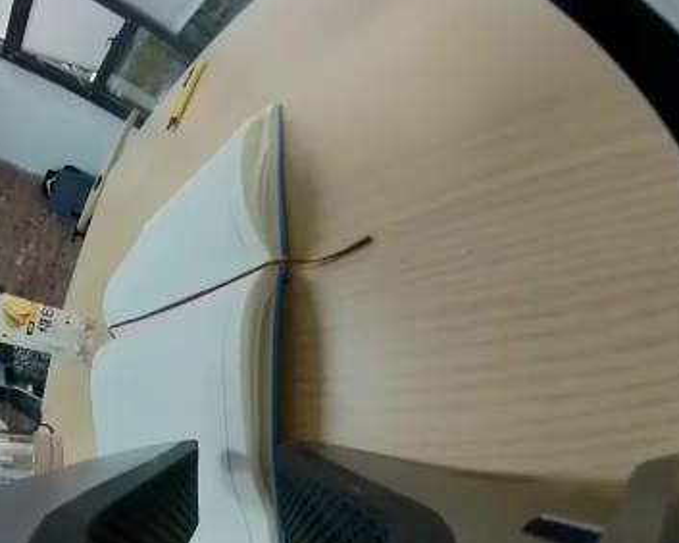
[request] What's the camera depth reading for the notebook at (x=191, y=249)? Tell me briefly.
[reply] Somewhere near 0.156 m.
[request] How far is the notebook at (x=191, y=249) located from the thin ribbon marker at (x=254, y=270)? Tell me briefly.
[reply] 0.051 m
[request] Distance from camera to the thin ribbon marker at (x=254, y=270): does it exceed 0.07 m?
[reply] yep
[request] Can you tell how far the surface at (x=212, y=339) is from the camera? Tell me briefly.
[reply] It's about 0.117 m away.
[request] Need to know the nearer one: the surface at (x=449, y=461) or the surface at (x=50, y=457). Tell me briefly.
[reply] The surface at (x=449, y=461) is closest.
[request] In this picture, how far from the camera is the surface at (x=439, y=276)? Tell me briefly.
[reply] Maybe 0.106 m.
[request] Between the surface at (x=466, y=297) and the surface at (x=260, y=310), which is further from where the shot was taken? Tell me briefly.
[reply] The surface at (x=260, y=310), it's more distant.
